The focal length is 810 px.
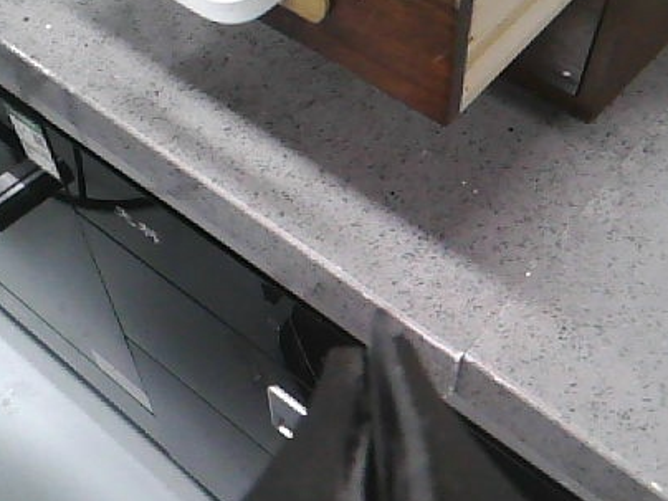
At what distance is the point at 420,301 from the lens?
0.395 m

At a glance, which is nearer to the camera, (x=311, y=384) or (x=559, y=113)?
(x=559, y=113)

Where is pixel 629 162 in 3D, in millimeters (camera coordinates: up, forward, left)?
(48, 445, -163)

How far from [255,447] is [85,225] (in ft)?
0.920

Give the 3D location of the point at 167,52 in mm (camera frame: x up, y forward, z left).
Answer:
(122, 499, 103)

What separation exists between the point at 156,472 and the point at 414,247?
0.980m

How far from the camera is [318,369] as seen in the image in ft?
1.814

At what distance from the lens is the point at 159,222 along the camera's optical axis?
1.867 feet

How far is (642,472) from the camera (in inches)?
13.68

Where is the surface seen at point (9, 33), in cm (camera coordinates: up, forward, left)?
(13.6, 51.0, 20.3)

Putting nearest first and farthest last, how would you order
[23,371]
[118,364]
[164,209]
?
1. [164,209]
2. [118,364]
3. [23,371]

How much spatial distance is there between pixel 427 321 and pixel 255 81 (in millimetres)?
188

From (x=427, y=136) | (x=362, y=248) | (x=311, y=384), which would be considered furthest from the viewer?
(x=311, y=384)

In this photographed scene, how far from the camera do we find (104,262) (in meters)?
0.736

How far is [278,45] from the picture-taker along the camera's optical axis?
0.502m

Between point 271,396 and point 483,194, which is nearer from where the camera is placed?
point 483,194

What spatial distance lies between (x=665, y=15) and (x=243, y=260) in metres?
0.289

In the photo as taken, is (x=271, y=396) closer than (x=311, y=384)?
No

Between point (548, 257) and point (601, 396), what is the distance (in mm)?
75

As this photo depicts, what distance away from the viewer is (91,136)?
20.17 inches

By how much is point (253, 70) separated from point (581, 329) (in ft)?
0.800

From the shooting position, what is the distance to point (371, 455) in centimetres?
9.2

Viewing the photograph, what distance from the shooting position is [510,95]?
1.557 ft
